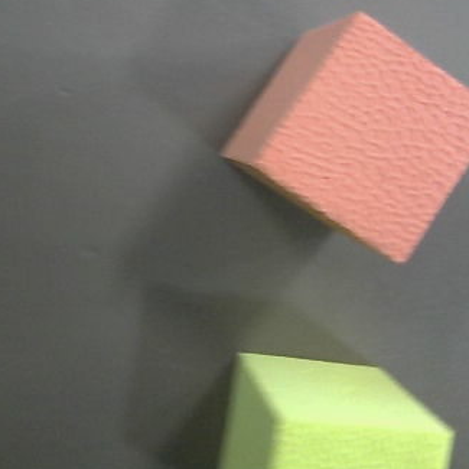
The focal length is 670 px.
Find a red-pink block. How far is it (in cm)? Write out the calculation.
Position in the image: (361, 132)
Edges: (311, 211), (416, 51)
Apparent size = √((416 - 311)² + (211 - 51)²) = 191 px
Actual size ≈ 6.3 cm
Distance from the camera = focal length · actual size / apparent size = 670 · 6.3 / 191 = 22.1 cm
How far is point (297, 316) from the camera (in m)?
0.28
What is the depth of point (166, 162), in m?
0.28
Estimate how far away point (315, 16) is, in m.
0.28
